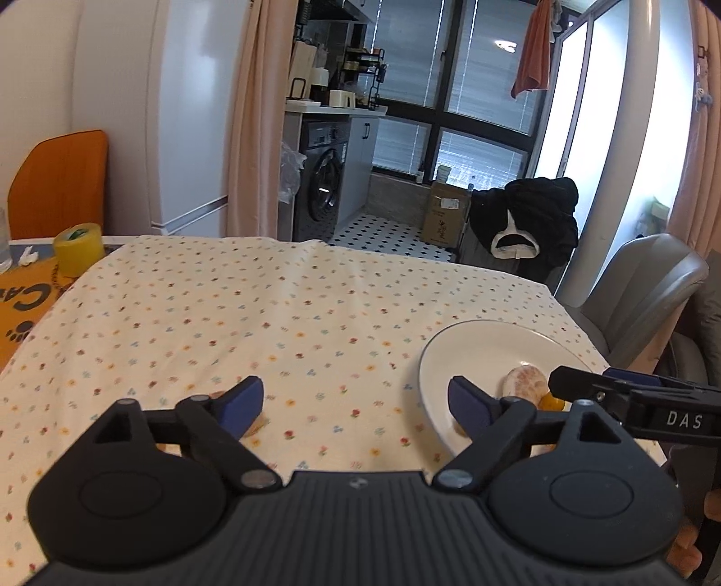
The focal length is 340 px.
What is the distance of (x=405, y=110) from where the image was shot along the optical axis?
238.7 cm

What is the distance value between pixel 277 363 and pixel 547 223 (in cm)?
107.8

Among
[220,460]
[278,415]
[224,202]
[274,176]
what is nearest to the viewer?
[220,460]

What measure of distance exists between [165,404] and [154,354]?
6.3 cm

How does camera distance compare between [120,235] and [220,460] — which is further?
[120,235]

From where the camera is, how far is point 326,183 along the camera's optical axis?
1.826 m

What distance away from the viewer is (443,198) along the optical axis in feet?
7.579

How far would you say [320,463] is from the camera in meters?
0.215

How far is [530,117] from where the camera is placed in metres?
2.064

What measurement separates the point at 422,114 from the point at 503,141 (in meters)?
0.676

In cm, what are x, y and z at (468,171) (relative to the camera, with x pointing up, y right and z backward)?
(106.5, 90.9, -250.5)

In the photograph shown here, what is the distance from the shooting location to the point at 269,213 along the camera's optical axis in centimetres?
127.8

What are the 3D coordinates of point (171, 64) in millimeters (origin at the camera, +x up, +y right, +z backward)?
(621, -487, -609)

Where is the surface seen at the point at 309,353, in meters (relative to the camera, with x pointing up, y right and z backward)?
(-0.048, -0.045, -0.308)

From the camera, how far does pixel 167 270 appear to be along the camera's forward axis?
38.1 cm

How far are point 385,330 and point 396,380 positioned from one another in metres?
0.073

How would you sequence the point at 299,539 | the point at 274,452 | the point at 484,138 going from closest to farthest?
1. the point at 299,539
2. the point at 274,452
3. the point at 484,138

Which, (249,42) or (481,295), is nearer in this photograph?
(481,295)

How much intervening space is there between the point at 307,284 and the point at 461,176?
2524 millimetres

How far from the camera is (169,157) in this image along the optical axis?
759 millimetres

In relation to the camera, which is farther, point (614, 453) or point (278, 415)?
point (278, 415)

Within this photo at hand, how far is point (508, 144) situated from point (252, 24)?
2.130 m

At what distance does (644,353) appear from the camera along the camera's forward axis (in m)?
0.806
